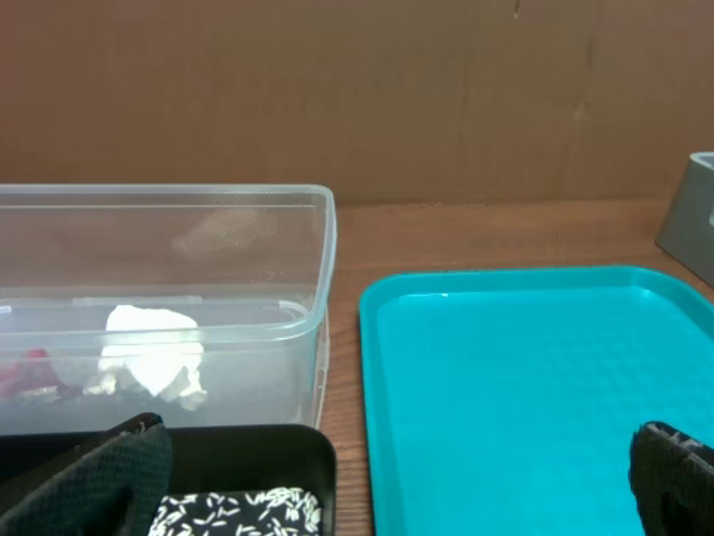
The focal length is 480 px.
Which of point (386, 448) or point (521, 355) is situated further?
point (521, 355)

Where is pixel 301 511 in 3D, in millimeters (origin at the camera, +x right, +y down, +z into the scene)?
(-29, 127, 254)

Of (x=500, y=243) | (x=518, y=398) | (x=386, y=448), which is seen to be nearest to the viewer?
(x=386, y=448)

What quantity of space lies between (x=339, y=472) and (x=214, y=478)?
6.7 centimetres

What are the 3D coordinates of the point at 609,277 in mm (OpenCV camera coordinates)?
(240, 9, 437)

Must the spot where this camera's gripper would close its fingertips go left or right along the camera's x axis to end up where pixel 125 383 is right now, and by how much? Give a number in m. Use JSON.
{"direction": "left", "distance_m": 0.119}

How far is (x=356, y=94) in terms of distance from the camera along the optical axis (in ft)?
1.79

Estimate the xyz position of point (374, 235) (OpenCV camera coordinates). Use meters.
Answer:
(0.020, -0.035, 0.539)

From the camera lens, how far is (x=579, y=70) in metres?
0.54

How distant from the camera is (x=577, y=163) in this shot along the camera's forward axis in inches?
23.64

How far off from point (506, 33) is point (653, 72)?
0.20 m

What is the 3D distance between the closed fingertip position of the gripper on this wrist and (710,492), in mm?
53

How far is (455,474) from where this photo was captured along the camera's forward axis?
273 mm

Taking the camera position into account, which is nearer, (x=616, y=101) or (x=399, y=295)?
(x=399, y=295)

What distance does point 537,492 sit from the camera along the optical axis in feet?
0.85

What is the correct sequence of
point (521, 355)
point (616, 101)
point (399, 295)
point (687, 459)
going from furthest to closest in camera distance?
point (616, 101)
point (399, 295)
point (521, 355)
point (687, 459)

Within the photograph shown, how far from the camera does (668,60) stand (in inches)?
21.28

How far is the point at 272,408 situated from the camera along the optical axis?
0.823ft

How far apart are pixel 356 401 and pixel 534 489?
0.12 meters

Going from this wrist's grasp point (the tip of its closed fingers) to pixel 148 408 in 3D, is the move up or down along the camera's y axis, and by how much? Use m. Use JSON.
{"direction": "down", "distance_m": 0.037}

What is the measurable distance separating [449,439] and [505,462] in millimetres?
35

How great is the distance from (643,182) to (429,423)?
0.51m

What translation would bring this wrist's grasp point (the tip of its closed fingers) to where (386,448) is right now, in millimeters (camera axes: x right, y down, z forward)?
(9, 72, 188)

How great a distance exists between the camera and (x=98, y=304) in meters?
0.41

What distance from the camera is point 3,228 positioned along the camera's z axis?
38.7 centimetres

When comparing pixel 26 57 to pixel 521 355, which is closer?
pixel 521 355

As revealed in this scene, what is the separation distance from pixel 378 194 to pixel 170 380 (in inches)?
16.23
